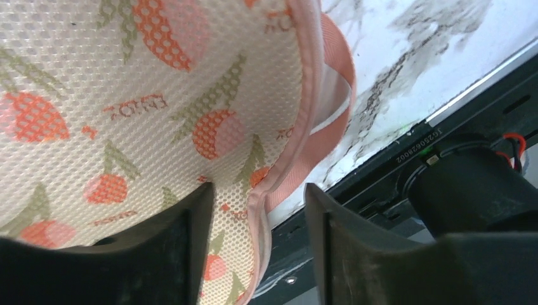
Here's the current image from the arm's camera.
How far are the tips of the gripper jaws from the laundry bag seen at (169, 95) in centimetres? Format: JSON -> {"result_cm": 6.6}
